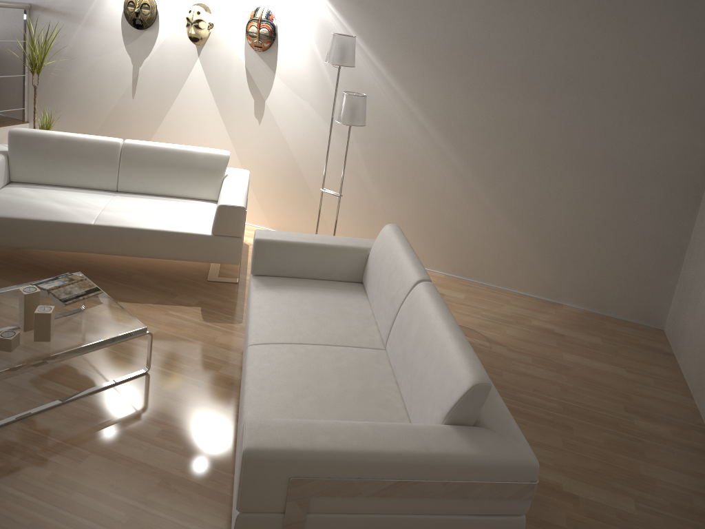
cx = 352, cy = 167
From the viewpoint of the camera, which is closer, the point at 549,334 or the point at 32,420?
the point at 32,420

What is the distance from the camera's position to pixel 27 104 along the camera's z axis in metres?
5.46

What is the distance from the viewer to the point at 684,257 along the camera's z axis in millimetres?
4079

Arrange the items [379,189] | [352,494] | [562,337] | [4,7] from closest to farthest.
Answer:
[352,494], [562,337], [379,189], [4,7]

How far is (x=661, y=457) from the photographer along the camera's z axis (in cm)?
284

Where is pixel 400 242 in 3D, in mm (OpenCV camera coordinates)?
(238, 369, 3003)

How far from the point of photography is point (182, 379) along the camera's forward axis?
113 inches

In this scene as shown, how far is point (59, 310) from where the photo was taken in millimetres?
2841

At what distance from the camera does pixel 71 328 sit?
271 centimetres

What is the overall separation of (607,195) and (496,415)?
2589mm

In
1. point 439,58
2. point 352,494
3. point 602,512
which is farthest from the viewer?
point 439,58

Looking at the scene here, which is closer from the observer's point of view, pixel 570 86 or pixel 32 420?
pixel 32 420

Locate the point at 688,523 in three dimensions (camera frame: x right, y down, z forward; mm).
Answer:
(1365, 1440, 2446)

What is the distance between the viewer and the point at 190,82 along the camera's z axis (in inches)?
194

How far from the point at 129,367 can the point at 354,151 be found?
2312 mm

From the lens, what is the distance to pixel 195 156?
13.9 ft

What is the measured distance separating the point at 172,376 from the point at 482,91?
107 inches

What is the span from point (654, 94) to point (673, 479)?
2.31 metres

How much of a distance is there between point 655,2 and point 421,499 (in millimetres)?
3373

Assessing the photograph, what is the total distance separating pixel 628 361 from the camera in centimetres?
368

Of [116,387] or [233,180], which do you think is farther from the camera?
[233,180]

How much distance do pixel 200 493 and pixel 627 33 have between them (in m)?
3.57

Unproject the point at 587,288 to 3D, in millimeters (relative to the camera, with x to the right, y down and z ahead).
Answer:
(1680, 859, 4308)
